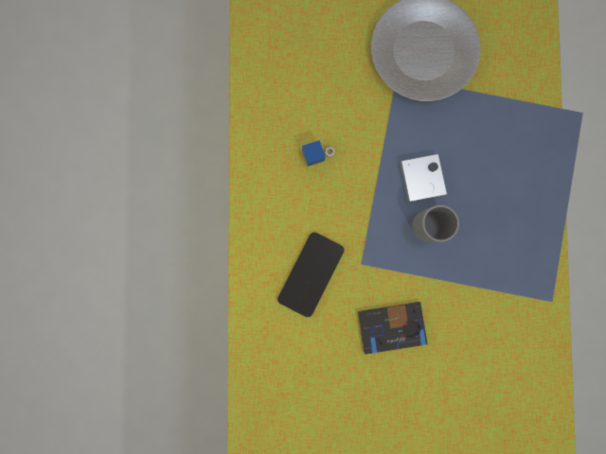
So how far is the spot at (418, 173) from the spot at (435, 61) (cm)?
21.4 centimetres
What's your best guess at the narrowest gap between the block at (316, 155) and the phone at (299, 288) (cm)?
12.0 centimetres
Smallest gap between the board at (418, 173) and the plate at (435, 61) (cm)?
9.7 centimetres
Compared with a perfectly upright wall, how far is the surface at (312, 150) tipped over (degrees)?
90°
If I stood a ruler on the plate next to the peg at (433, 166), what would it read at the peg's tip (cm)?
0.7 centimetres
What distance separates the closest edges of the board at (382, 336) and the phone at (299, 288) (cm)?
7.0 centimetres
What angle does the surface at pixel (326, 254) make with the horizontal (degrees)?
0°
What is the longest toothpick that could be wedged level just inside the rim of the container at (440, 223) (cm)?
5.5 centimetres
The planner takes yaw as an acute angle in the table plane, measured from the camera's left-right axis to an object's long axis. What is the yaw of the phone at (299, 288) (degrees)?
63°
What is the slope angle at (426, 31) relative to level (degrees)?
0°
